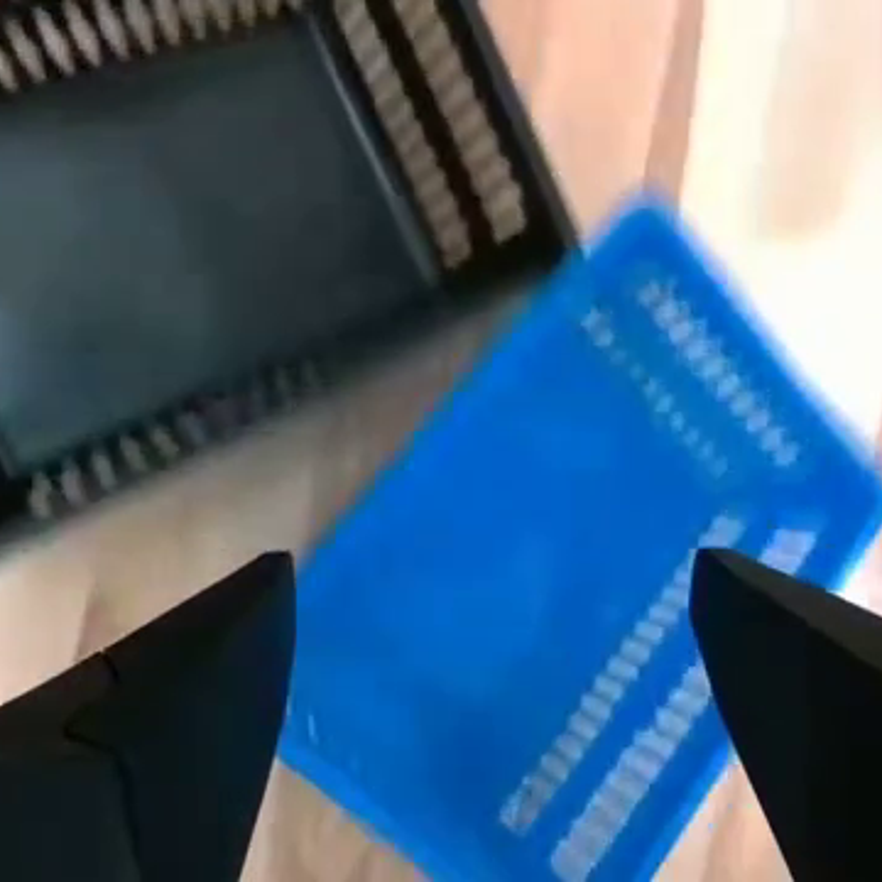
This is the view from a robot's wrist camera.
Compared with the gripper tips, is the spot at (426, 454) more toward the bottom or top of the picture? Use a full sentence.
The spot at (426, 454) is closer to the top edge than the gripper tips.
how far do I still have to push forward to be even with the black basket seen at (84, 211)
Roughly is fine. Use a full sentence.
Along where the gripper points, the separation between its tips and the black basket seen at (84, 211) is 111 mm.
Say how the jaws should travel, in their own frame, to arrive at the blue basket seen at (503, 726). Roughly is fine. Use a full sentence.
The fingertips will meet the blue basket seen at (503, 726) after a gripper-frame move of 14 mm right, 104 mm down and 98 mm forward.
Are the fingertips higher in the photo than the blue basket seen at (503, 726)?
Yes.
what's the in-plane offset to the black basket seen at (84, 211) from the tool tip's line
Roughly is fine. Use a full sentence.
In the wrist camera view, aligning the jaws with the black basket seen at (84, 211) takes a move of 96 mm left and 43 mm up.
